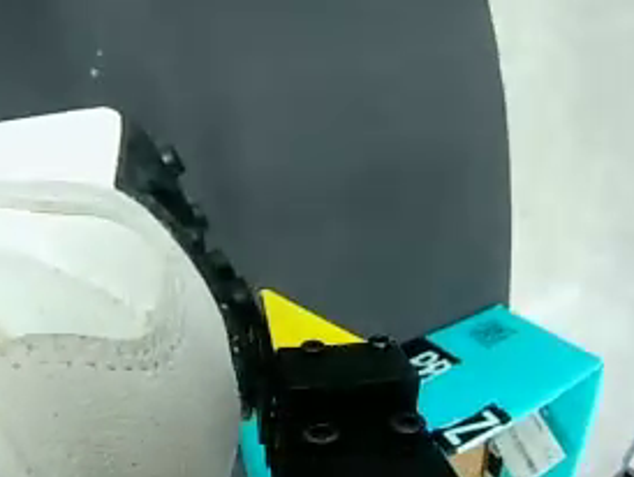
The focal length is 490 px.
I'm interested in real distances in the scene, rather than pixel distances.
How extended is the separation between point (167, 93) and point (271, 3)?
0.355 ft

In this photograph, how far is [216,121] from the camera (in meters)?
0.355

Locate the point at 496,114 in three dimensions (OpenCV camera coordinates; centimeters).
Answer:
(17.7, -10.9, 44.3)

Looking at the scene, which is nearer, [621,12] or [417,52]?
[417,52]

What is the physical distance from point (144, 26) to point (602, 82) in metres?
0.494

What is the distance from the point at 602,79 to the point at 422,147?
0.266 metres

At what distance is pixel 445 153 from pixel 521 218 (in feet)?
0.412

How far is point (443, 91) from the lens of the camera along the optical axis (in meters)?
0.416

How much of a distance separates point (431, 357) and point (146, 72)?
34.2 centimetres

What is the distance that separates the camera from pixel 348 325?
17.31 inches

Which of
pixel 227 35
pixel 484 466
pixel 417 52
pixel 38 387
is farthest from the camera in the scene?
pixel 484 466

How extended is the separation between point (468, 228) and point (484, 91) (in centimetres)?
12.9

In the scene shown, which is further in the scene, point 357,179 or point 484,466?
point 484,466

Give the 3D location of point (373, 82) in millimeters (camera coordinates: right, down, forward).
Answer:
(49, -127, 391)

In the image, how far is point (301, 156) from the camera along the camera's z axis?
385 mm

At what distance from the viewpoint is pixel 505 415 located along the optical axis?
1.098ft

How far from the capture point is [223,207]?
0.374m

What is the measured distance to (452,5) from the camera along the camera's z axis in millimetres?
400

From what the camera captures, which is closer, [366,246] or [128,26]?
[128,26]

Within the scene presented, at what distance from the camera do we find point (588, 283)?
1.833 feet

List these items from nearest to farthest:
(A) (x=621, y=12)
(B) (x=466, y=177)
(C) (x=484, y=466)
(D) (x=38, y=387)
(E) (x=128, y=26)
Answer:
1. (D) (x=38, y=387)
2. (E) (x=128, y=26)
3. (B) (x=466, y=177)
4. (A) (x=621, y=12)
5. (C) (x=484, y=466)

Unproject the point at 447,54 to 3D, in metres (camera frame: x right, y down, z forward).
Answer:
(0.123, -0.157, 0.409)

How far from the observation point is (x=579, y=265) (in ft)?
1.771
